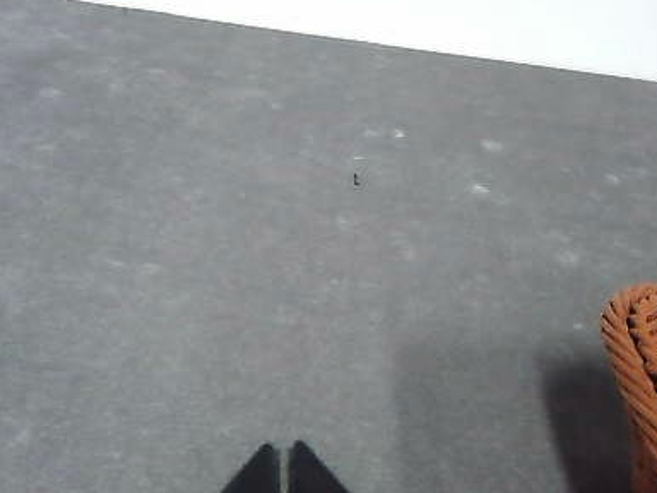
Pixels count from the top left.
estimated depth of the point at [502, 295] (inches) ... 15.6
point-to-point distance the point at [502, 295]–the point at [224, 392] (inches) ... 6.3
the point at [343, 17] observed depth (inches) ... 28.6
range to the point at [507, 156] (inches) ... 21.7
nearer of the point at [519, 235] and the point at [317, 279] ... point at [317, 279]
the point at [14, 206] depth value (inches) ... 15.8
